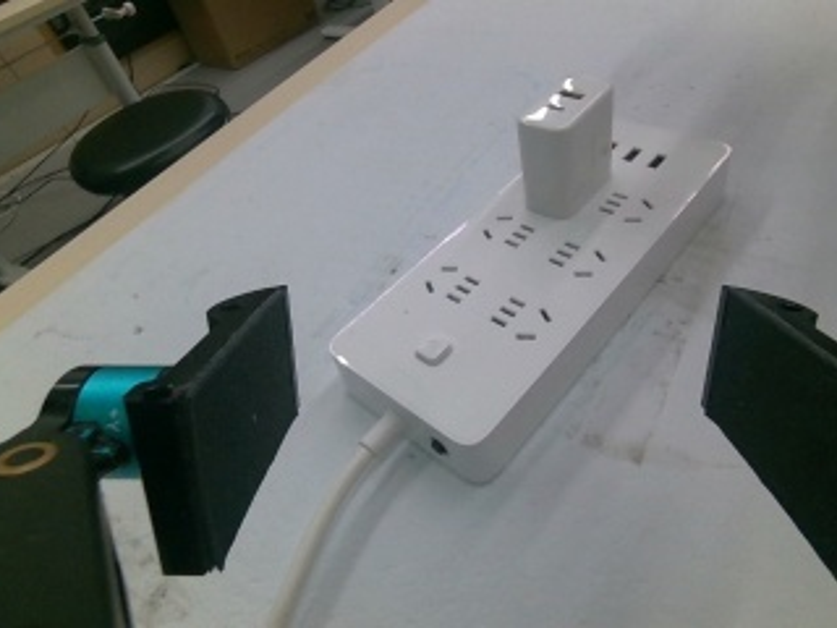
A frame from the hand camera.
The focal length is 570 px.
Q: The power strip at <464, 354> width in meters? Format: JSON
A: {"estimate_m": 0.087}
